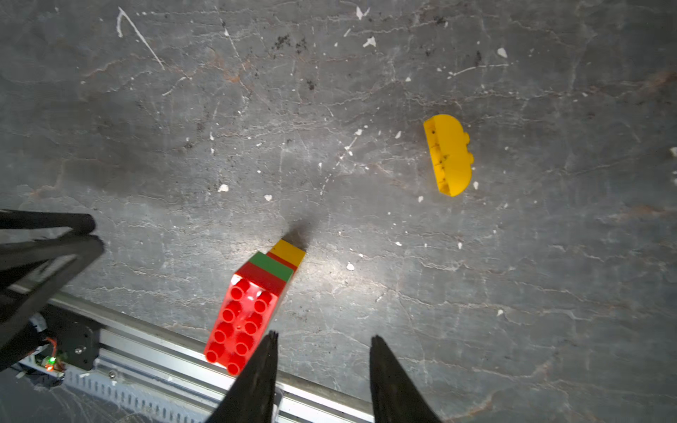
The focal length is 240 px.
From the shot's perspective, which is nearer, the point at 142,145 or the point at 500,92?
the point at 500,92

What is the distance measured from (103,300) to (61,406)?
205 millimetres

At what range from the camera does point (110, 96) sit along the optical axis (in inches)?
10.19

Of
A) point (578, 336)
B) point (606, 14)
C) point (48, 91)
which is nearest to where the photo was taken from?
point (606, 14)

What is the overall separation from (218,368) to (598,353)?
1.384 feet

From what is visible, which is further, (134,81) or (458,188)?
(134,81)

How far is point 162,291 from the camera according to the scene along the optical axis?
0.298 metres

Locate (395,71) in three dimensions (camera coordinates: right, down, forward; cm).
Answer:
(6.3, -12.0, 21.5)

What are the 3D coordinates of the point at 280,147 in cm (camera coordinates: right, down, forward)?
(-4.7, -6.2, 24.3)

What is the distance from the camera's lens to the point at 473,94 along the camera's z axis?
21.0 cm

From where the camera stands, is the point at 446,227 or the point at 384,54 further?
the point at 446,227

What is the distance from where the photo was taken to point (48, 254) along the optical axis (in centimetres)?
16.1

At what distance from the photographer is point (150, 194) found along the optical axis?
0.275 meters

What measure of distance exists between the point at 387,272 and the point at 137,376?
0.366 meters

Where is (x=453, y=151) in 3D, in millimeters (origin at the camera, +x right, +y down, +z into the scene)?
(103, -46, 192)

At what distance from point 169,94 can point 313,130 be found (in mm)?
157

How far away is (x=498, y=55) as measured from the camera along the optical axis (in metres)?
0.202

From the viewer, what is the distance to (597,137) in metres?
0.203

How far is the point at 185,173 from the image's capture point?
0.863ft

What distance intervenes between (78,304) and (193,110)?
303 millimetres

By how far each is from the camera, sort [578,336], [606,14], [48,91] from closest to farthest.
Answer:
1. [606,14]
2. [578,336]
3. [48,91]

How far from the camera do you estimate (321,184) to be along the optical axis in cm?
24.4

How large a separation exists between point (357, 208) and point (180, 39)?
23.8cm
